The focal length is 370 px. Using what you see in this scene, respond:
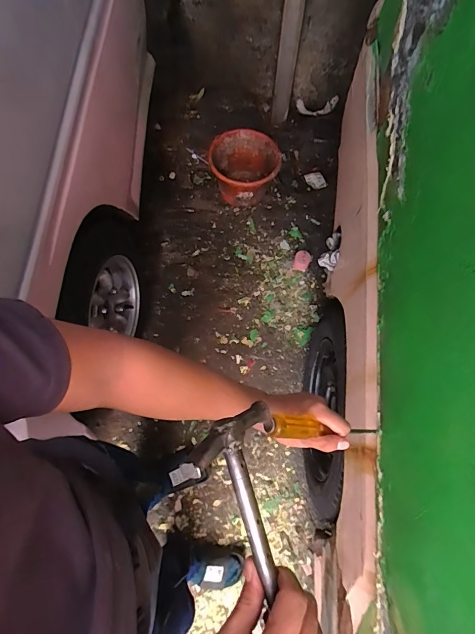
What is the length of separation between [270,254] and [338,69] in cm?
77.7

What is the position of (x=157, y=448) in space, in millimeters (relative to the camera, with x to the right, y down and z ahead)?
(-268, 441, 1254)

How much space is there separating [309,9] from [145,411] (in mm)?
1470

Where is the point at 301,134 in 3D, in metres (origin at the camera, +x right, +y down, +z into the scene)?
(0.270, -0.772, 1.553)

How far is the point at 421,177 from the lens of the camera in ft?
1.60

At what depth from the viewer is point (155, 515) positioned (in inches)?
47.01

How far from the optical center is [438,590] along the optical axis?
37.8cm

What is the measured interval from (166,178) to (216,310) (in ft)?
2.00

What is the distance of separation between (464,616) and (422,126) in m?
0.55

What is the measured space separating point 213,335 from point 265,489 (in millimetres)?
543

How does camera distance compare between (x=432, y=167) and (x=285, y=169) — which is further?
(x=285, y=169)

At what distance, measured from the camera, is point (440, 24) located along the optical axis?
0.46 meters

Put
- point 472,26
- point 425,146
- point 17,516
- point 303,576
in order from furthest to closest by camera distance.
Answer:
point 303,576 > point 425,146 > point 472,26 > point 17,516

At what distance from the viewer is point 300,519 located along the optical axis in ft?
3.91

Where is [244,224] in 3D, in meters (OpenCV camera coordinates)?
(0.027, -0.373, 1.487)

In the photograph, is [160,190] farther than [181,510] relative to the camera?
Yes

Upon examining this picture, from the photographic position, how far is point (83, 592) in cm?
28.5

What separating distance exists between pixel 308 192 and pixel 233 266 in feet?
1.53

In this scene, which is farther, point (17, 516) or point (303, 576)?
point (303, 576)

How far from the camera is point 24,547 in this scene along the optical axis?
247 mm

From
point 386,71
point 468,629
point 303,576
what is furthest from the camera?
point 303,576

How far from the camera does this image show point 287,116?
161.2 centimetres

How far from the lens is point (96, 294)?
1015mm
